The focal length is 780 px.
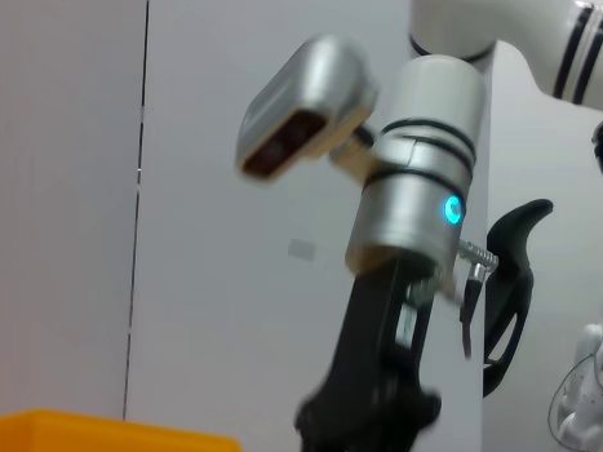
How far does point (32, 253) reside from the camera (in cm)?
71.3

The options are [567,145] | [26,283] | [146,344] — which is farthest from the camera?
[567,145]

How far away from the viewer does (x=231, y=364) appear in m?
0.884

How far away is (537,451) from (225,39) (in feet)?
6.371

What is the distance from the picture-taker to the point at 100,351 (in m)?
0.842

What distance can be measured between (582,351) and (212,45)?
1556mm

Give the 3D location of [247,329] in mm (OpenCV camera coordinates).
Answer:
(-61, 117, 884)

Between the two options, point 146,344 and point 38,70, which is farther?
point 146,344

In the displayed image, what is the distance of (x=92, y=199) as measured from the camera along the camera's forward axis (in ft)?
2.665

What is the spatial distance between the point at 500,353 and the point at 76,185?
1.674 m

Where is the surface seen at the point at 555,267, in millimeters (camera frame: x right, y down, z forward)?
(772, 128, 2430)

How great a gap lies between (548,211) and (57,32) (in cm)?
160.8

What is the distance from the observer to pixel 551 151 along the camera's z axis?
2.418 metres

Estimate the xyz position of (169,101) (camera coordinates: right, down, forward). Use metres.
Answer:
(-0.153, -0.145, 0.909)

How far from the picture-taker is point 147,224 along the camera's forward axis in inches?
35.71

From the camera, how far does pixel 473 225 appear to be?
0.855 meters

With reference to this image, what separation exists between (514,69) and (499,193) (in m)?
0.382

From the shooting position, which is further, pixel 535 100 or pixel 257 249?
pixel 535 100

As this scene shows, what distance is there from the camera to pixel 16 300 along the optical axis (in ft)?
2.265

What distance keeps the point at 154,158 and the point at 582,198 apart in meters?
1.809

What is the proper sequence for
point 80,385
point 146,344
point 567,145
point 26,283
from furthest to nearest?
point 567,145, point 146,344, point 80,385, point 26,283

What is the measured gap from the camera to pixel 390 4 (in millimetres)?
877

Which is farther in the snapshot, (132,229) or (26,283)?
(132,229)
